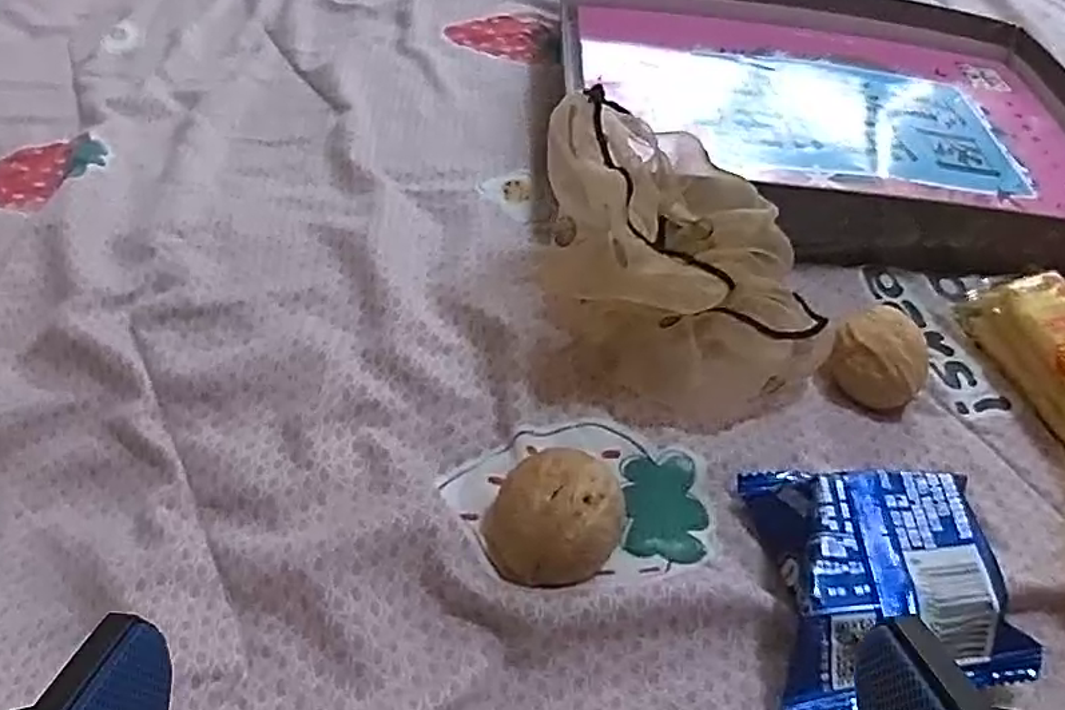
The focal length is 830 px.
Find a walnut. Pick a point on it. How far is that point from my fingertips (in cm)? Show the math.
Where the fingertips would meet: at (519, 598), depth: about 13.1 cm
Walnut: at (551, 526), depth: about 19.8 cm
Forward = object depth - fingertip depth = 19.8 - 13.1 = 6.7 cm
Right of the fingertips: about 0.8 cm
Down from the fingertips: about 0.0 cm
Straight-line distance = sqrt(forward^2 + right^2 + down^2) = sqrt(6.7^2 + 0.8^2 + 0.0^2) = 6.7 cm
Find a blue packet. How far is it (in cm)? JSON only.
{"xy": [863, 550], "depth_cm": 19.0}
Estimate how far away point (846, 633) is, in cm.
17.8
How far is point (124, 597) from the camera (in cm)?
18.5
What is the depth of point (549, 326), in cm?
26.4
